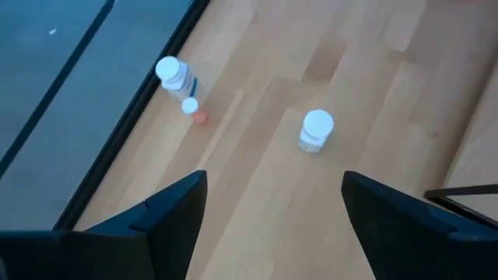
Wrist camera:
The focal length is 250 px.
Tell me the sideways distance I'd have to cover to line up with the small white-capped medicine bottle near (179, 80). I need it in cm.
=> To line the gripper up with the small white-capped medicine bottle near (179, 80), it needs to move 12.7 centimetres left.
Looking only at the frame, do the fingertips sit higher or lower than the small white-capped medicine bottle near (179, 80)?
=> In the frame, the fingertips appear lower than the small white-capped medicine bottle near (179, 80).
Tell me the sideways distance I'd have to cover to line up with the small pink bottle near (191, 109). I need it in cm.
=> To line the gripper up with the small pink bottle near (191, 109), it needs to move 10.5 centimetres left.
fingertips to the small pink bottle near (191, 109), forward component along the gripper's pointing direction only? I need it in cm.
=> The approach depth from the fingertips to the small pink bottle near (191, 109) is about 29.0 centimetres.
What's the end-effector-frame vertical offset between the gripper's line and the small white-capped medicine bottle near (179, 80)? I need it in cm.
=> In the gripper frame, the vertical correction needed to align with the small white-capped medicine bottle near (179, 80) is 1.2 centimetres up.
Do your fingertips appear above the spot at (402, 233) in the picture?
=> Yes.
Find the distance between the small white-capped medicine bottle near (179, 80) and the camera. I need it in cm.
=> The distance between the lens and the small white-capped medicine bottle near (179, 80) is 40.3 centimetres.
